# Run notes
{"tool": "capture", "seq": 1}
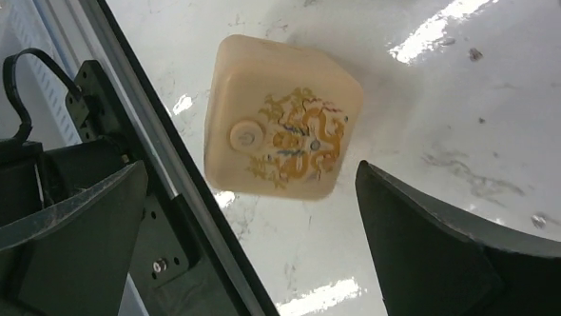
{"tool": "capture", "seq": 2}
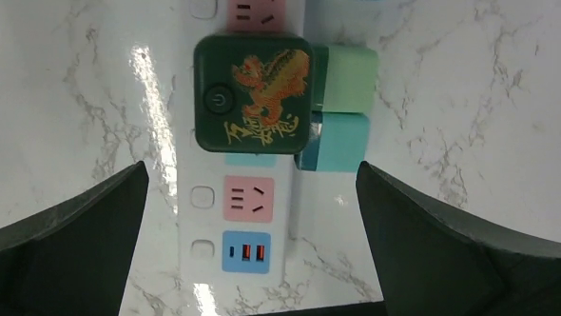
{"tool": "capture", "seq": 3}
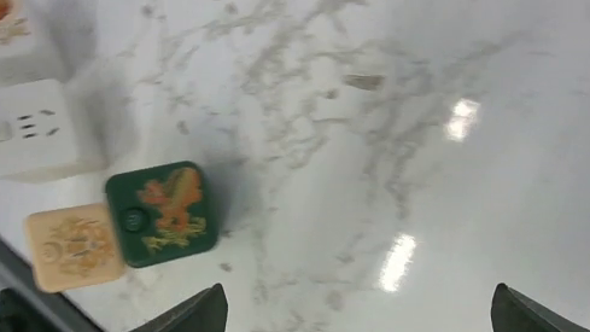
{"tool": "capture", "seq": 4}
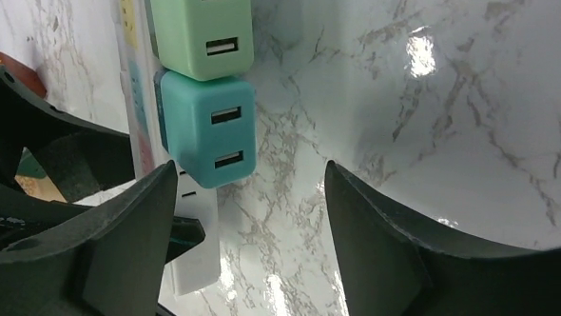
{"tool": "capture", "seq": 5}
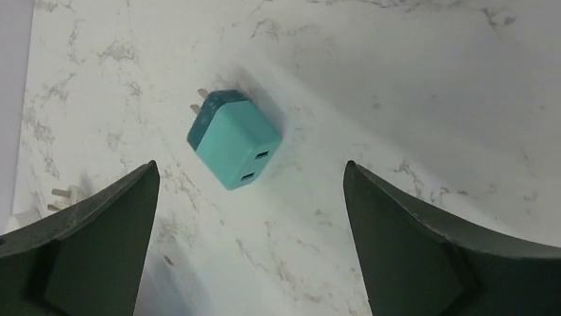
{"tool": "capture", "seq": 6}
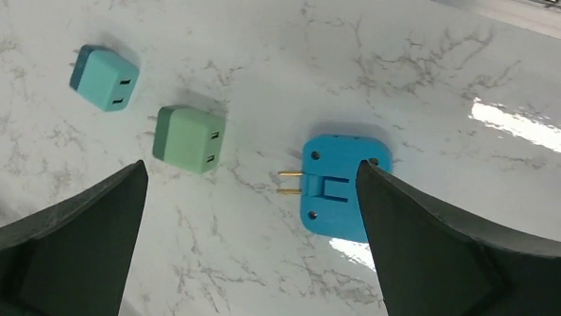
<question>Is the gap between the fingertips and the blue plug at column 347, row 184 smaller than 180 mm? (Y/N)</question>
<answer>Y</answer>
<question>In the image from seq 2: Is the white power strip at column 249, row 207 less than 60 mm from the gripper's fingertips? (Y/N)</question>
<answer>N</answer>
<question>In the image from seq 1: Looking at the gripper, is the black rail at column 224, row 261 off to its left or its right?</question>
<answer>left</answer>
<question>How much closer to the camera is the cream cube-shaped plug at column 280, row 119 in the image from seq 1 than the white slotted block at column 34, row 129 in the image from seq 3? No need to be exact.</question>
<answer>182 mm</answer>
